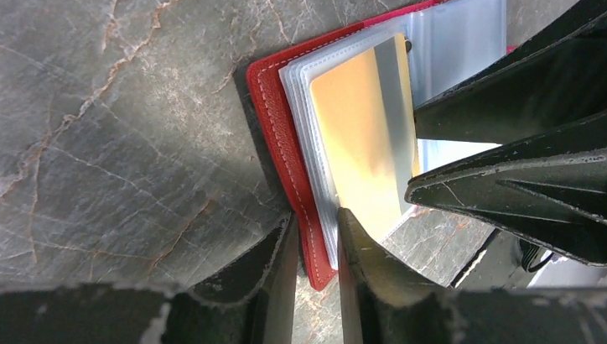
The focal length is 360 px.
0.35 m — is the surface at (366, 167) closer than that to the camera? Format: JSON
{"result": true}
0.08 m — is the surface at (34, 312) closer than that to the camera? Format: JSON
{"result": true}
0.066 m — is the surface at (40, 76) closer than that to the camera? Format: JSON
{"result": false}
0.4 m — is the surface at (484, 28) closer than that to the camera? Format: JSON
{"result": true}
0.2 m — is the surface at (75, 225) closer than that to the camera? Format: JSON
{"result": true}
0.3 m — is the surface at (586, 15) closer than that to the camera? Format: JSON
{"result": true}
